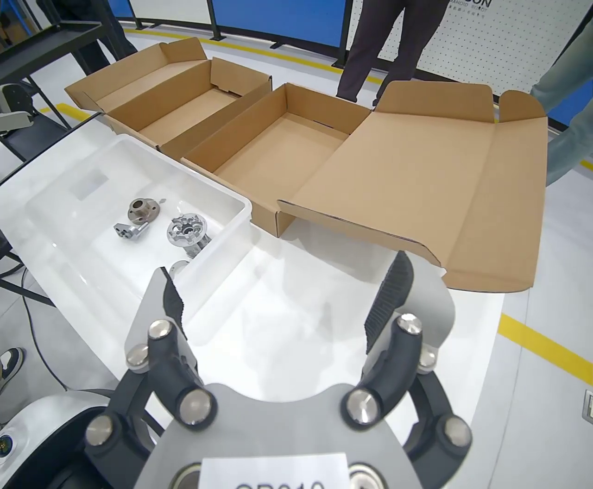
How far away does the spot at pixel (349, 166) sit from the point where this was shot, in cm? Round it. About 33 cm from the camera.
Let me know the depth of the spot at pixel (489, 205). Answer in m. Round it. The spot at pixel (489, 205) sits about 0.23 m away.
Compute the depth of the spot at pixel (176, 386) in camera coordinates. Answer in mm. Maybe 63 mm.
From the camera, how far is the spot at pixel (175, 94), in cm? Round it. That's 54 cm.
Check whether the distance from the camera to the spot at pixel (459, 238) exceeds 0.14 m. Yes.
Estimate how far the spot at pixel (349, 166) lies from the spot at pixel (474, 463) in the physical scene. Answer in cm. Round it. I get 102 cm.
